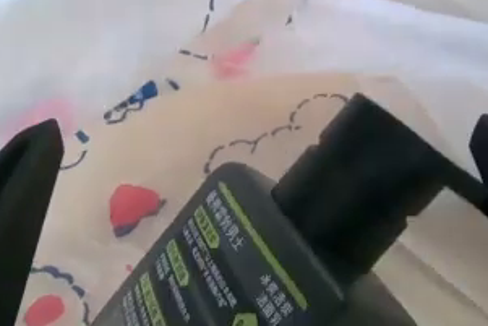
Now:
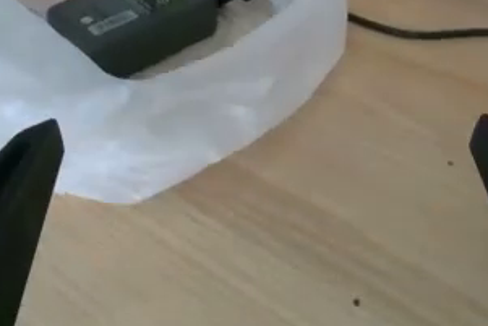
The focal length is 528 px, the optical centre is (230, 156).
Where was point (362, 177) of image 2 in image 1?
out of view
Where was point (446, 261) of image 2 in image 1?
out of view
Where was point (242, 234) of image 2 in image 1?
out of view
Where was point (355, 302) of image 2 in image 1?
out of view
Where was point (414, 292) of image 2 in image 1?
out of view
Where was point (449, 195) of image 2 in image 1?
out of view
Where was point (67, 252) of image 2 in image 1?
out of view
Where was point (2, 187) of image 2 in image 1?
on the gripper
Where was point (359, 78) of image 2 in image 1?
out of view
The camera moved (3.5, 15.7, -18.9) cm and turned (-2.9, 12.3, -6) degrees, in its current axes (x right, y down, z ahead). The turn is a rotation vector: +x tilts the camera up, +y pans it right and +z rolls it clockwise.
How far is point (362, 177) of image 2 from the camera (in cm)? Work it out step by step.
Match in image 1: out of view, so can't triangulate
Depth by eye ≈ 28.0 cm
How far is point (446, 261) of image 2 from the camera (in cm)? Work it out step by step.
Match in image 1: out of view, so can't triangulate
Depth by eye ≈ 24.3 cm
